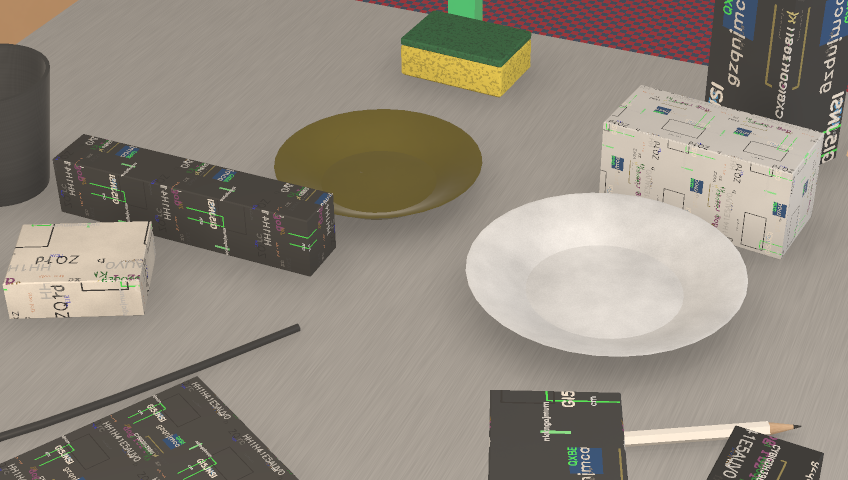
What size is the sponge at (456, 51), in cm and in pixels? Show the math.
Actual span ≈ 10.7 cm
Opposite edges: (401, 39), (529, 67)
Span in pixels = √((529 - 401)² + (67 - 39)²) = 131 px
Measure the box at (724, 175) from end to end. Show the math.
Actual span ≈ 14.8 cm
Opposite edges: (602, 143), (813, 199)
Span in pixels = √((813 - 602)² + (199 - 143)²) = 218 px
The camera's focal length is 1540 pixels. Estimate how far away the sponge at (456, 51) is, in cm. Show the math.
Distance = focal length × actual span / span in pixels = 1540 × 10.7 / 131 = 125.8 cm
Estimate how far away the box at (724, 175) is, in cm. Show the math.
Distance = focal length × actual span / span in pixels = 1540 × 14.8 / 218 = 104.6 cm
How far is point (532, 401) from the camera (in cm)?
77.4
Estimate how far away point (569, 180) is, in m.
1.118
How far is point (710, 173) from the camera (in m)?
1.027
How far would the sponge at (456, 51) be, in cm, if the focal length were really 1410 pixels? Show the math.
Distance = focal length × actual span / span in pixels = 1410 × 10.7 / 131 = 115.2 cm
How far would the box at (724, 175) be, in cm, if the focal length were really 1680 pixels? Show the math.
Distance = focal length × actual span / span in pixels = 1680 × 14.8 / 218 = 114.1 cm
